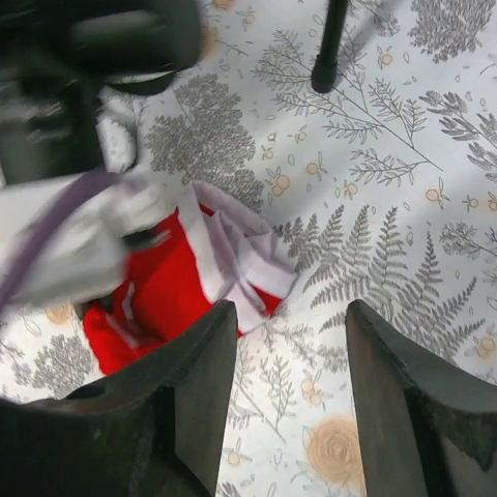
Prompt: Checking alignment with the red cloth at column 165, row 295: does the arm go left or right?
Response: left

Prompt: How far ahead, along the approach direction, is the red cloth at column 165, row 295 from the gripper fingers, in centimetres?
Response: 10.1

